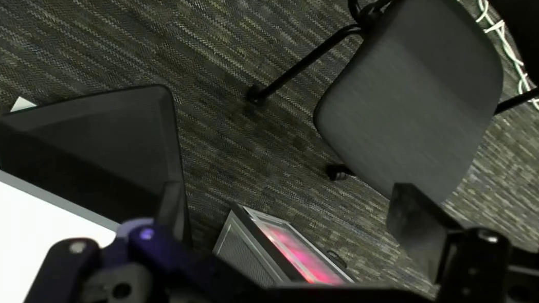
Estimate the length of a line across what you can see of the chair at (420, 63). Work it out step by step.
Real size ≈ 43.8 cm
Edge pixels: (337, 153), (467, 13)
Size in pixels = sqrt((467 - 337)^2 + (153 - 13)^2) = 191 px
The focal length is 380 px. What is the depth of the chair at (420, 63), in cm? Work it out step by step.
Depth = focal length * real size / size in pixels = 380 * 43.8 / 191 = 87.1 cm
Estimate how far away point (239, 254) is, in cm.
114.2
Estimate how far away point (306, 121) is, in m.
1.348
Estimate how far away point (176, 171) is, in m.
1.223
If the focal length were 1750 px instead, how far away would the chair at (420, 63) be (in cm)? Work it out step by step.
Depth = focal length * real size / size in pixels = 1750 * 43.8 / 191 = 401.3 cm
